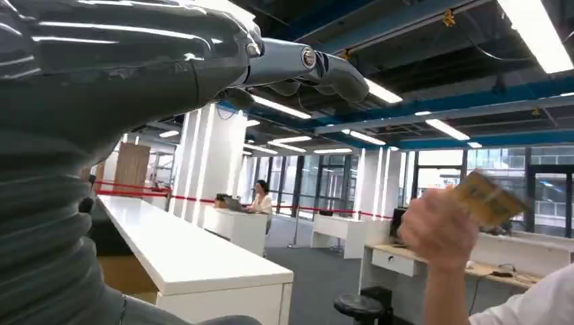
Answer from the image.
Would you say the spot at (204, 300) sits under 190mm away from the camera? no
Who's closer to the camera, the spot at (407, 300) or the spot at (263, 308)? the spot at (263, 308)
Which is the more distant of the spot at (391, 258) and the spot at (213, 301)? The spot at (391, 258) is farther.
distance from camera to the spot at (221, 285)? Close to 384mm.
